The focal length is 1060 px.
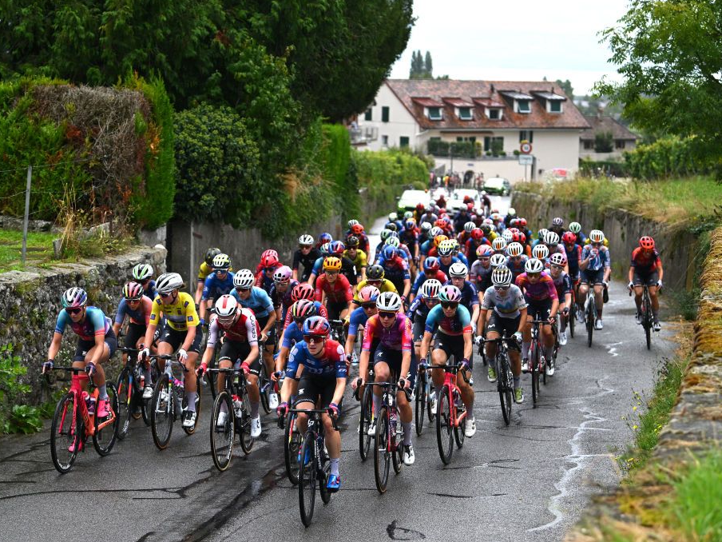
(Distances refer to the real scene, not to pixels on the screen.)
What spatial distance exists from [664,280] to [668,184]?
842 centimetres

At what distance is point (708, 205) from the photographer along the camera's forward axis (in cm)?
2642

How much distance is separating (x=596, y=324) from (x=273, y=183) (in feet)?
30.4

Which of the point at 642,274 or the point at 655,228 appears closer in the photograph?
the point at 642,274

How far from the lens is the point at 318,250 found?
18211mm

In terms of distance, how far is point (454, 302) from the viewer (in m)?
11.1

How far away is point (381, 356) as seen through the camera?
10777 millimetres

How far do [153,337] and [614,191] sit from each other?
27.1 m

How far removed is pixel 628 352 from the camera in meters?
18.1

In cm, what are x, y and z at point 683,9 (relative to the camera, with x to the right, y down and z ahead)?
(632, -513, 2084)

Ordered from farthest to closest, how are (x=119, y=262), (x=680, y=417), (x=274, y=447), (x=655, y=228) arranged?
(x=655, y=228) > (x=119, y=262) > (x=274, y=447) > (x=680, y=417)

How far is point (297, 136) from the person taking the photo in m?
27.2

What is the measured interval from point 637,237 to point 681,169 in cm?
1410

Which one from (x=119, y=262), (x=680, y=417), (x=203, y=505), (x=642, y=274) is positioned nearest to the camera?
(x=680, y=417)

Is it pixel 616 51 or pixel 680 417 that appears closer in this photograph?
pixel 680 417

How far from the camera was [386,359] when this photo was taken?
1083cm

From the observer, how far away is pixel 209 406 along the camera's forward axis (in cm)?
1377

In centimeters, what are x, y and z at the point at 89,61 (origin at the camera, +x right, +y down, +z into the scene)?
(-539, -414, 2090)

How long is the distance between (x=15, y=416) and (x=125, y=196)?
6.55 metres

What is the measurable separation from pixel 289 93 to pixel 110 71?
5.16 metres

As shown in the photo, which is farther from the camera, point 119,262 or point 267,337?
point 119,262

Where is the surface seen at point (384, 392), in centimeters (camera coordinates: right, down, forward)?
(23, 118, 1025)

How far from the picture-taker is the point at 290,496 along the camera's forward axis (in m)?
9.59
